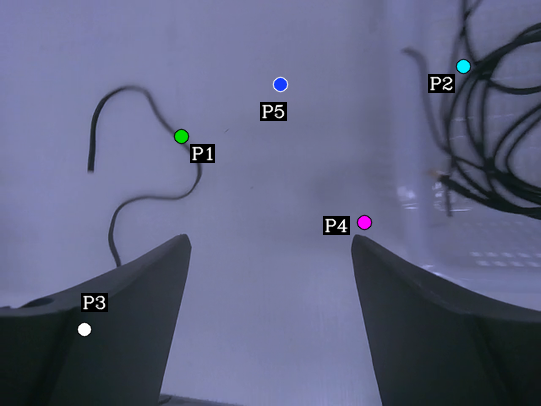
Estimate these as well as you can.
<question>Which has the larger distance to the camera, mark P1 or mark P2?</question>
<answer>mark P1</answer>
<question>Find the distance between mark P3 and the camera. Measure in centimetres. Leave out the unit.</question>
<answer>6.7</answer>
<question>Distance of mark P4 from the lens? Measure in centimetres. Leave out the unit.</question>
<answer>35.0</answer>
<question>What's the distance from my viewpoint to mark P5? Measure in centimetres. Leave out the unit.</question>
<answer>36.2</answer>
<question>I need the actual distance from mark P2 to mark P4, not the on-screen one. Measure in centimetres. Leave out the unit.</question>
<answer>17.4</answer>
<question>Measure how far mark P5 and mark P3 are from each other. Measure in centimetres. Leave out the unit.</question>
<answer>33.8</answer>
